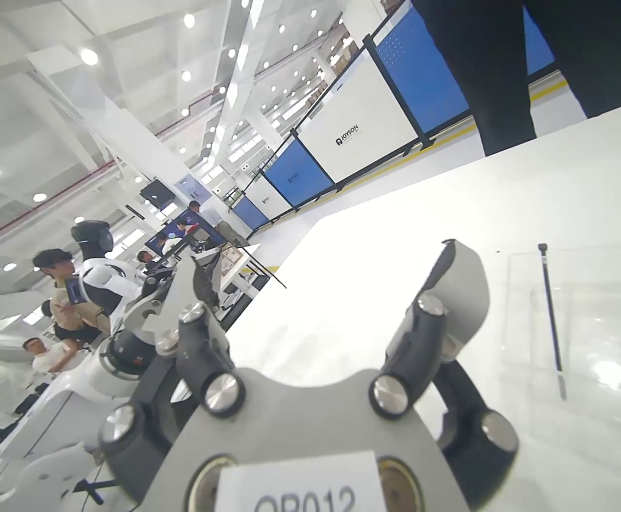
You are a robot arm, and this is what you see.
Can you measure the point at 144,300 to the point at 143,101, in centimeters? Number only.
558.8
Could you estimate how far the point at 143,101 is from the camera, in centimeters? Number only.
402.7
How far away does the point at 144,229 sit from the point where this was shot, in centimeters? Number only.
491.3
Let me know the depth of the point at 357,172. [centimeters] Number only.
288.4
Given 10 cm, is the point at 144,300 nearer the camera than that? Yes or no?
No
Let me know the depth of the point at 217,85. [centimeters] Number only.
482.8
